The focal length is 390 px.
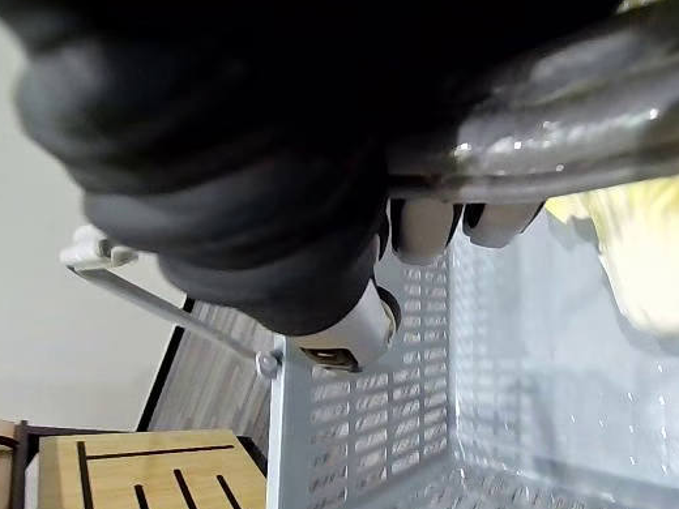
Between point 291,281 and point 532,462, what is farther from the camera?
point 532,462

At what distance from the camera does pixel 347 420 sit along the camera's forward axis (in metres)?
0.251

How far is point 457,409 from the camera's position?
0.338 meters

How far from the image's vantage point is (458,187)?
0.067 m

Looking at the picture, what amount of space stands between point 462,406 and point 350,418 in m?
0.130

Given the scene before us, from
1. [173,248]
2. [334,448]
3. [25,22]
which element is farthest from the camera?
[334,448]

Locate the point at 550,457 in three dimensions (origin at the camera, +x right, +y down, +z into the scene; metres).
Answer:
(0.153, 0.148, 0.280)

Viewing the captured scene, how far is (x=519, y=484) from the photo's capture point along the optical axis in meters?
0.287

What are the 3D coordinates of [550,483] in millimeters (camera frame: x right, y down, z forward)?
(152, 165, 277)

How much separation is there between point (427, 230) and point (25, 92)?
77 millimetres

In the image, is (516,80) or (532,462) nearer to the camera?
(516,80)

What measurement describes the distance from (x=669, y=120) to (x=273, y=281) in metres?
0.059

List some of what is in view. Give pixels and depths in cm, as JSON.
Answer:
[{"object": "handle", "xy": [619, 78], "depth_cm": 5.0}]

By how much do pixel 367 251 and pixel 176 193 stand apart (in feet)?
0.108

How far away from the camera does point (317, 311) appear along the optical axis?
0.074 metres

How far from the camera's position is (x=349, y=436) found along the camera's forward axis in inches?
9.90

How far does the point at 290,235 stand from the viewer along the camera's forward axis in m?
0.060

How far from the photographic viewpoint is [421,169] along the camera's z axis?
6.8cm
